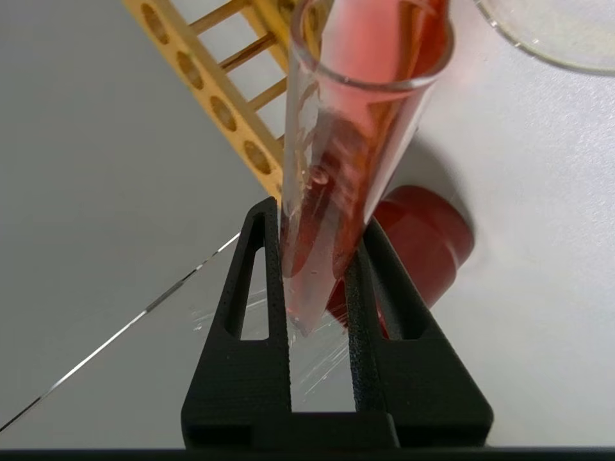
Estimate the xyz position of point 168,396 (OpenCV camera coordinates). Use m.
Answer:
(-0.138, 0.164, 0.400)

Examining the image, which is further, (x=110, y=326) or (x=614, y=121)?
(x=110, y=326)

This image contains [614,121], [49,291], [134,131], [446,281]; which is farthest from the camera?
[134,131]

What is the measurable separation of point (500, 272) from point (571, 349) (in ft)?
0.219

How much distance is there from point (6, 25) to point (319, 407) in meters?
0.494

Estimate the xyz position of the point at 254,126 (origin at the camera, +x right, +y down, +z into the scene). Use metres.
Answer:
(-0.028, -0.053, 0.210)

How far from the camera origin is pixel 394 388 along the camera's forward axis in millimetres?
73

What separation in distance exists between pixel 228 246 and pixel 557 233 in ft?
0.966

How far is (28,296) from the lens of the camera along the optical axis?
1.171 feet

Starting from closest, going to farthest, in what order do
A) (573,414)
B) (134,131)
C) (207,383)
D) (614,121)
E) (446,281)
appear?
(207,383) → (614,121) → (446,281) → (573,414) → (134,131)

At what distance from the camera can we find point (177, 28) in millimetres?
200

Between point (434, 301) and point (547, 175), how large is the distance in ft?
0.330

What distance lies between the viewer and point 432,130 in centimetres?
24.3

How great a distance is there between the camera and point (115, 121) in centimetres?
39.0

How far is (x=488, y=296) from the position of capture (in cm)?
31.3

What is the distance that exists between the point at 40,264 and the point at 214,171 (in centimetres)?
18.7

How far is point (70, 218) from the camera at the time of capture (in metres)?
0.372

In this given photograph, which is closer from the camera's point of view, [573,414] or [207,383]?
[207,383]

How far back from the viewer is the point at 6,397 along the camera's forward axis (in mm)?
348

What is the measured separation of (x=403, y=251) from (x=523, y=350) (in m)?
0.150

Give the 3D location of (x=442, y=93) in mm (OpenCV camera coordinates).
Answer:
(70, -72, 221)

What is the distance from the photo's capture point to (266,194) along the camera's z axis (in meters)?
0.446
